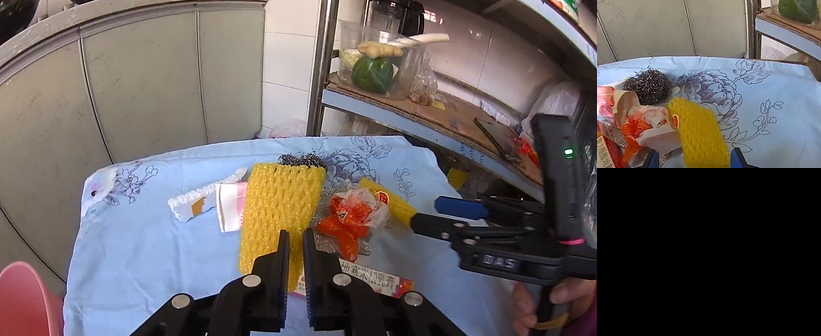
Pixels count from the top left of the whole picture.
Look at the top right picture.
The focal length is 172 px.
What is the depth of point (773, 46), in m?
0.857
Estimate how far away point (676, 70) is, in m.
0.281
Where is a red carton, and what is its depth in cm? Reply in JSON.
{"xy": [602, 156], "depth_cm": 16.3}
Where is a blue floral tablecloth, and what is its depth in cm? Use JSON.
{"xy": [777, 120], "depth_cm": 18.9}
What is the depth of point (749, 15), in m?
0.394
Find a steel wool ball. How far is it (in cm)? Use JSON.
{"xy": [648, 87], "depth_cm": 21.2}
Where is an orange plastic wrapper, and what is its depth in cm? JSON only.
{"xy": [635, 131], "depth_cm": 16.1}
